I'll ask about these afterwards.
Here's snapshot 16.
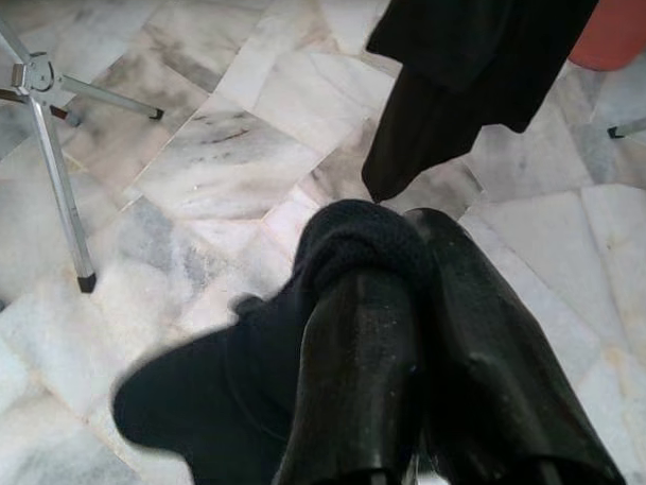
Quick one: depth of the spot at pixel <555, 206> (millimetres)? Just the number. 862
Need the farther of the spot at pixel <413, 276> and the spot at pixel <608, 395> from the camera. spot at pixel <608, 395>
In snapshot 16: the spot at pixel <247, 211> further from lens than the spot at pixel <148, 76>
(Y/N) N
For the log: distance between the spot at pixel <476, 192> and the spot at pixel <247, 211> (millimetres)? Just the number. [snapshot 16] 469
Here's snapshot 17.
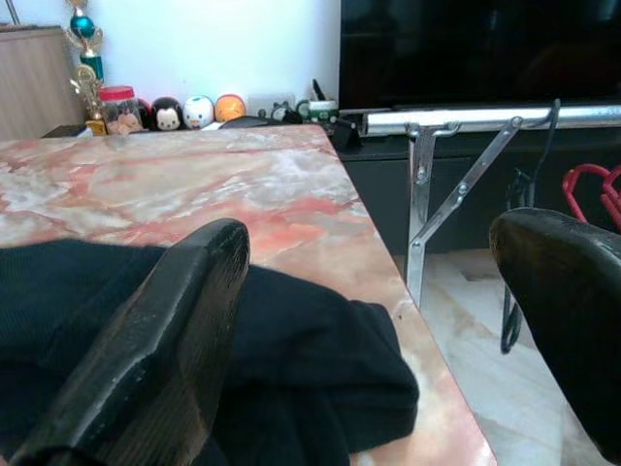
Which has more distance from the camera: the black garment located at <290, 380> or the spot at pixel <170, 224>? spot at pixel <170, 224>
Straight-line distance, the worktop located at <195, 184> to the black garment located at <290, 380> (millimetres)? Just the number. 344
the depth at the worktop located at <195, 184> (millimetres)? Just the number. 483
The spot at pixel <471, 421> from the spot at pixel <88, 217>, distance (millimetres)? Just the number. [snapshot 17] 400
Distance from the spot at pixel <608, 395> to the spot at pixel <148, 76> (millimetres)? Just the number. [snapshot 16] 1190
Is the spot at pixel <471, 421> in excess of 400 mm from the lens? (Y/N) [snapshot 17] N
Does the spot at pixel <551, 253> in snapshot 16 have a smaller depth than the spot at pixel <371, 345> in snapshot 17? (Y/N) N
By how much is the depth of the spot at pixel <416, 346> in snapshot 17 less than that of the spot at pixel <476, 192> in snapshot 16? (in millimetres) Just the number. 634
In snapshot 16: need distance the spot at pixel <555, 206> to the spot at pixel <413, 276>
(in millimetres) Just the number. 920
